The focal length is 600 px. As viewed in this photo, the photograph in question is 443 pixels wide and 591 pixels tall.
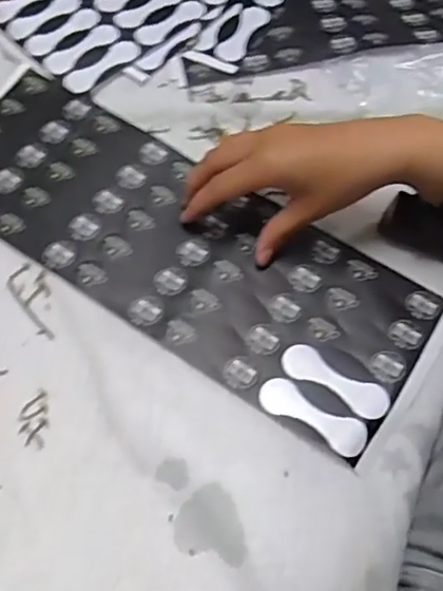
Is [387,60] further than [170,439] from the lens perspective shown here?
Yes

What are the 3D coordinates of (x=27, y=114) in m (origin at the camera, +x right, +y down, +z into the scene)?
(-0.162, -0.151, 0.501)

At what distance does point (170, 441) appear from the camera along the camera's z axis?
0.384m

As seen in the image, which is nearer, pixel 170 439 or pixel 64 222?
pixel 170 439

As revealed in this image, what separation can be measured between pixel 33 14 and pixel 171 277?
30.1 cm

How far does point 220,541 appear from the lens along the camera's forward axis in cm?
36.2

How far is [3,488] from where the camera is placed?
0.373m

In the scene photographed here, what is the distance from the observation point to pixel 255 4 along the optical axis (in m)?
0.566

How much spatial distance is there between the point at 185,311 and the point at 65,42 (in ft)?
0.931

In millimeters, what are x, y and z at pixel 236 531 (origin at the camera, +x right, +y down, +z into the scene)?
(9, 142, 365)

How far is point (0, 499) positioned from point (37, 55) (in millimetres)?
375

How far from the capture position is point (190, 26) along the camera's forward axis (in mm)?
548

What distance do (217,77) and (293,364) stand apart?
0.878 ft

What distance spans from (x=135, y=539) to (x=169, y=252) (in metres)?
0.199

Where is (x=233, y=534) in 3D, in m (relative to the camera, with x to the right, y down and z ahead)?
(0.007, 0.143, 0.364)

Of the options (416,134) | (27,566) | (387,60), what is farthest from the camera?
(387,60)

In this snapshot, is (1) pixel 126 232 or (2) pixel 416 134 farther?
(1) pixel 126 232

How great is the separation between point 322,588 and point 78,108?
401mm

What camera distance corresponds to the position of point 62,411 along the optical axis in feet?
1.295

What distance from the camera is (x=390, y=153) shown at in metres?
0.388

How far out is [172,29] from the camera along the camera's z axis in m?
0.547

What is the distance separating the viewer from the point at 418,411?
1.318 feet

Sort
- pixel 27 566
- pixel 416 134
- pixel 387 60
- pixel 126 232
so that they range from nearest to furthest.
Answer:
pixel 27 566 < pixel 416 134 < pixel 126 232 < pixel 387 60
